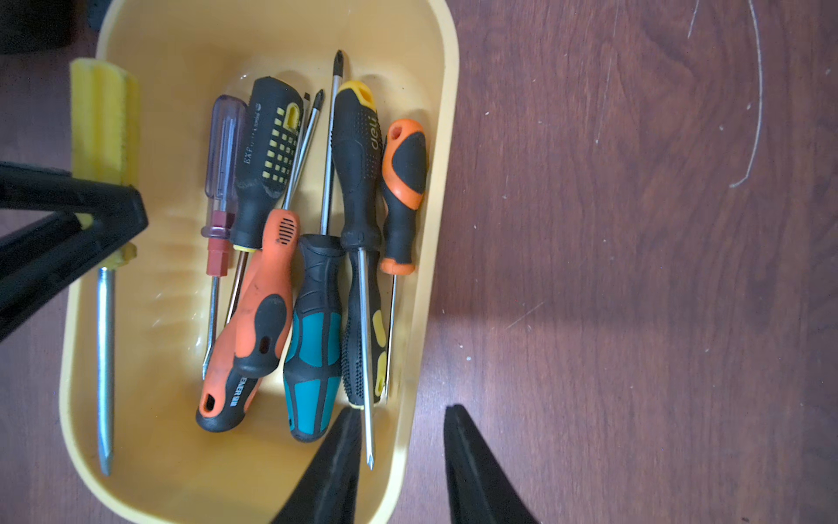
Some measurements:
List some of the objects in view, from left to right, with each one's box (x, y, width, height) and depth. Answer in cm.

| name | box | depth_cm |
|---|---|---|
| yellow plastic bin | [60, 0, 399, 524] | 15.8 |
| orange and black screwdriver | [196, 252, 65, 180] | 16.3 |
| purple transparent screwdriver | [201, 95, 45, 283] | 17.3 |
| orange and black screwdriver | [231, 209, 68, 169] | 14.7 |
| teal and black screwdriver | [283, 51, 61, 391] | 15.3 |
| black and yellow screwdriver | [331, 81, 56, 388] | 14.9 |
| orange and black screwdriver | [377, 119, 51, 281] | 15.2 |

